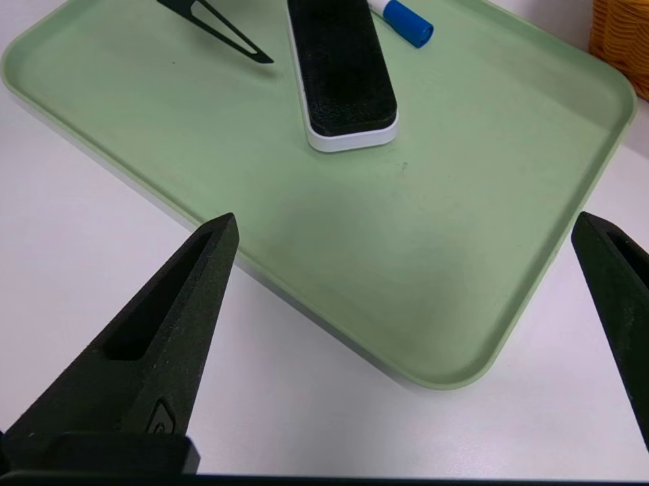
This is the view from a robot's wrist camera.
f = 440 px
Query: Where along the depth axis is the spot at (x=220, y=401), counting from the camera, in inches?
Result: 9.5 in.
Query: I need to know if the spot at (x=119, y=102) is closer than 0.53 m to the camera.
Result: Yes.
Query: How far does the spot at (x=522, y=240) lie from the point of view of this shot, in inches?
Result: 10.4 in.
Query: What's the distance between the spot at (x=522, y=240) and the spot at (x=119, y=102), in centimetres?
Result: 28.6 cm.
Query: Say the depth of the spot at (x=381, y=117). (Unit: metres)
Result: 0.264 m.
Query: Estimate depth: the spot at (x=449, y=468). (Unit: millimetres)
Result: 221 mm.
